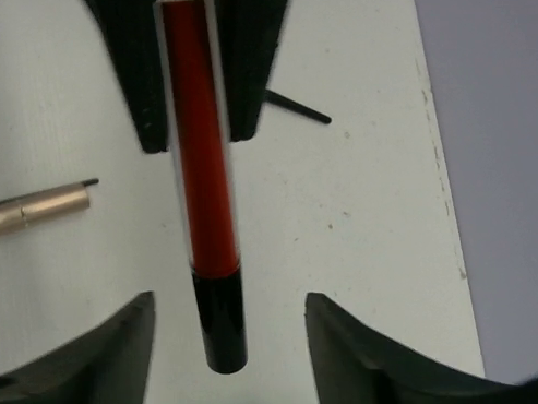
remaining stroke from the gripper tips to the brush at (297, 108): 31.0 cm
measured fingertip distance to the tube at (34, 211): 21.9 cm
lateral correction for the brush at (297, 108): right
